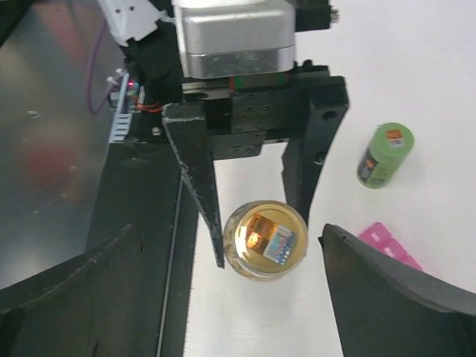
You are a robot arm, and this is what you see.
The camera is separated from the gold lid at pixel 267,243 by 19.2 cm.
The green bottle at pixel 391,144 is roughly 4.7 cm across.
